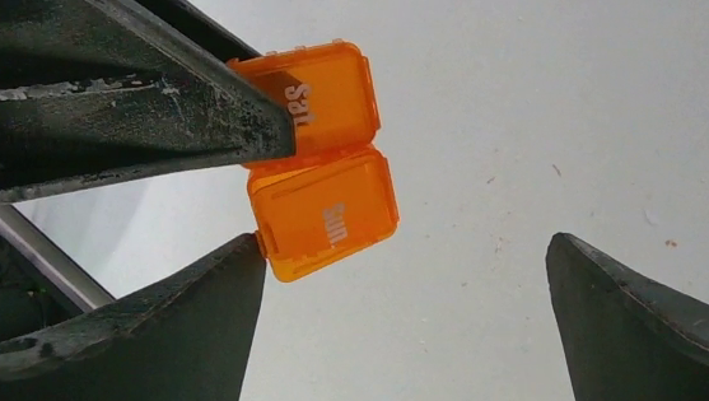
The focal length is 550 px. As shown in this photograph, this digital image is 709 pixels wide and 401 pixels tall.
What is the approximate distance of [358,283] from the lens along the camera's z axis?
1.137ft

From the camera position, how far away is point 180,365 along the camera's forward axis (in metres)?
0.101

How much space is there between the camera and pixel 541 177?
299 mm

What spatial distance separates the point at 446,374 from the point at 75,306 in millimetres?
289

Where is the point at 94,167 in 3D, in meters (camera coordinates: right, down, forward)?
(-0.063, -0.008, 0.141)

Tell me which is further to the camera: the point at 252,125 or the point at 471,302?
the point at 471,302

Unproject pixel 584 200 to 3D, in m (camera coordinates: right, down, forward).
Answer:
(0.126, 0.000, 0.289)

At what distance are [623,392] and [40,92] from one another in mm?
140

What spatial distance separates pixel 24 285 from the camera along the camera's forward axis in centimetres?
45.5

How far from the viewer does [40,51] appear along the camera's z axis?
131 millimetres

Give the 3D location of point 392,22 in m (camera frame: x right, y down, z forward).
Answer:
(0.025, -0.113, 0.342)

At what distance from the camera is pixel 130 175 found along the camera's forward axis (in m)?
0.141

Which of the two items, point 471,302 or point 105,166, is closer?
point 105,166

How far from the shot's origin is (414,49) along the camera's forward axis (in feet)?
1.098

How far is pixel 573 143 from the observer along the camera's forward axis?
293 mm

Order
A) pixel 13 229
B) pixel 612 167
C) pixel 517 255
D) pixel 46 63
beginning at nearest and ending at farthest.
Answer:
1. pixel 46 63
2. pixel 612 167
3. pixel 517 255
4. pixel 13 229

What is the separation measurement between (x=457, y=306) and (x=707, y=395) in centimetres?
25.3

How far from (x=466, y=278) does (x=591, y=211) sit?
3.15 inches

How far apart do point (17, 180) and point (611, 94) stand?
0.885ft

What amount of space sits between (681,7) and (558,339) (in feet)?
0.625

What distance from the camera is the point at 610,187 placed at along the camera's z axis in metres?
0.284

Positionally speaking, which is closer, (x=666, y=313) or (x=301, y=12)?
(x=666, y=313)

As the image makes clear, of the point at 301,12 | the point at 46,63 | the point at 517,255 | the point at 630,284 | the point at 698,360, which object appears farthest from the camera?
the point at 301,12
